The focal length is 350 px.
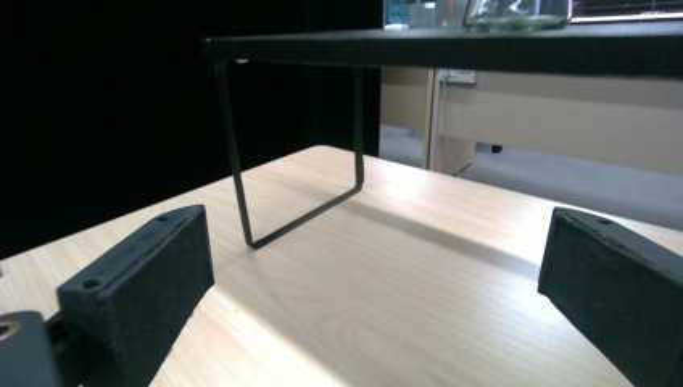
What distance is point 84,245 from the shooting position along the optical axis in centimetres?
41.5

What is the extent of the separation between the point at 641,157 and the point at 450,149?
2.759ft

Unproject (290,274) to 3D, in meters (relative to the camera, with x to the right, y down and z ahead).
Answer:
(-0.051, 0.083, 0.356)

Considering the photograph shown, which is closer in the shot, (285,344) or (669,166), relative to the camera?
(285,344)

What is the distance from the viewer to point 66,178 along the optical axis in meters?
1.078

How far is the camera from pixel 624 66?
132mm

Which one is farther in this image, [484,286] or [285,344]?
[484,286]

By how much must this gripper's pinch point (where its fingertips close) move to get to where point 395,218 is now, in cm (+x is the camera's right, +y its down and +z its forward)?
(6.1, 2.6, 33.9)

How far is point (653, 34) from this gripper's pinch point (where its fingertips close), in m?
0.122

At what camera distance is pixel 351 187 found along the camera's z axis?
1.775 ft

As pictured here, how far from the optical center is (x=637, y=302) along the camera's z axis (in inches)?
2.57

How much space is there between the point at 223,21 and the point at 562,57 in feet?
4.704

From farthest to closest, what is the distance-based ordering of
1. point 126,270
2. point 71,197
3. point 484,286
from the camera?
point 71,197 > point 484,286 > point 126,270

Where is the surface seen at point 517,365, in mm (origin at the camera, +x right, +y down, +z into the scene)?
(130, 126, 255)

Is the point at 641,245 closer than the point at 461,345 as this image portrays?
Yes

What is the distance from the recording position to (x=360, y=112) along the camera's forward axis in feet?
1.609

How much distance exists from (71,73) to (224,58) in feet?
3.367

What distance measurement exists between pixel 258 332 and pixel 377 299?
0.108 m

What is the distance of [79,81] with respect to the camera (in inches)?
40.90

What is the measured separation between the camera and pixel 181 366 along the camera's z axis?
262mm

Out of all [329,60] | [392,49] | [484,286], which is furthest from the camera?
[484,286]

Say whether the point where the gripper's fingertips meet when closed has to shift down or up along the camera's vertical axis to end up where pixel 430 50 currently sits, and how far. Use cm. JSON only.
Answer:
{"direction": "up", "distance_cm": 7.9}

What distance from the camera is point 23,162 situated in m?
0.982

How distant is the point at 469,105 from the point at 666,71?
164.8 centimetres

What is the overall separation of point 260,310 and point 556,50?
285mm

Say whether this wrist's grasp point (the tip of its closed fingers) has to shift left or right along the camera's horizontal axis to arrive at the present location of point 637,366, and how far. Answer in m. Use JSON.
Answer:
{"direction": "right", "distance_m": 0.048}

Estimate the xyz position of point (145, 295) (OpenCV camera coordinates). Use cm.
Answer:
(-3.6, 1.9, 6.5)
